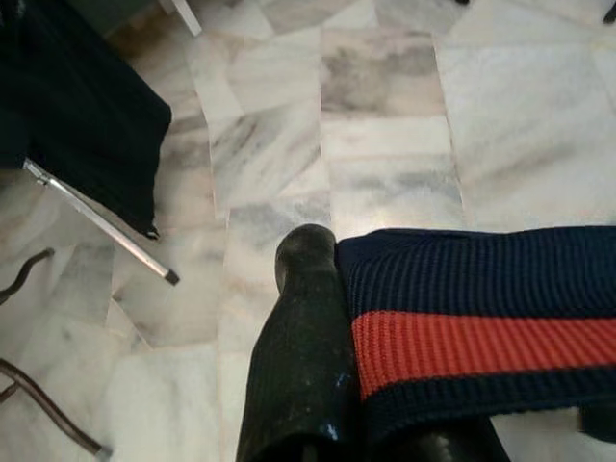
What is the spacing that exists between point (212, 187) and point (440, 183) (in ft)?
1.79

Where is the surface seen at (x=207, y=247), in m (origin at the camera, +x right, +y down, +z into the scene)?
(-0.237, 0.037, 0.903)

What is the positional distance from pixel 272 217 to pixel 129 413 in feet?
1.64

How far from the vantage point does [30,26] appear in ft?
1.94

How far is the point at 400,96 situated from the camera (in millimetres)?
938

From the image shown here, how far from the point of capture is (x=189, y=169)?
1.04 metres

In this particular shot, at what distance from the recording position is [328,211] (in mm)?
858

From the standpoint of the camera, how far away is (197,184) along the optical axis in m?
1.00

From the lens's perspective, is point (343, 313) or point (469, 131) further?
point (469, 131)

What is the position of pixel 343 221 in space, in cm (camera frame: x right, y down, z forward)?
(7.1, -2.2, 83.8)

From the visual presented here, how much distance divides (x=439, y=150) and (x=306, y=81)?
1.404 feet

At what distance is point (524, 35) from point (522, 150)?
1.081ft

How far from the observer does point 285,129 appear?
999mm

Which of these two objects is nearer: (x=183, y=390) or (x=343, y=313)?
(x=343, y=313)

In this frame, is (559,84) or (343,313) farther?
(559,84)

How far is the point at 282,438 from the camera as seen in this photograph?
0.08 metres

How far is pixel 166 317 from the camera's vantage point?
852mm
